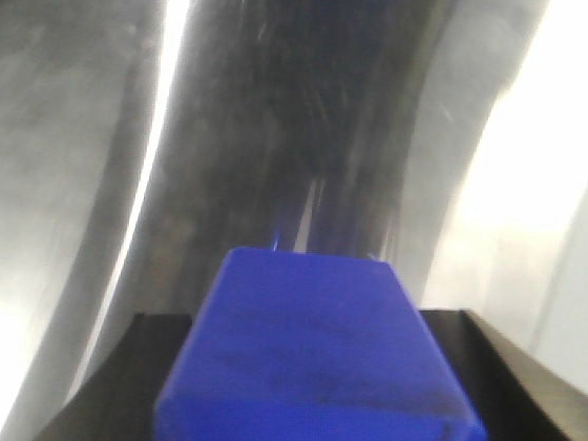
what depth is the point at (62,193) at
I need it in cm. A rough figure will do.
20 cm.

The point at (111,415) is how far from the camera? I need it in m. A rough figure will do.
0.08 m.

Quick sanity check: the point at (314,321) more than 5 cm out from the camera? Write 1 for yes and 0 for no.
1

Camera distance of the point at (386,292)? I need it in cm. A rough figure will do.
10 cm.

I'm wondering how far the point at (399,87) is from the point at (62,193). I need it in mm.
133 mm.

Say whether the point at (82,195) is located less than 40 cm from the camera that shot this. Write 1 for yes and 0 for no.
1

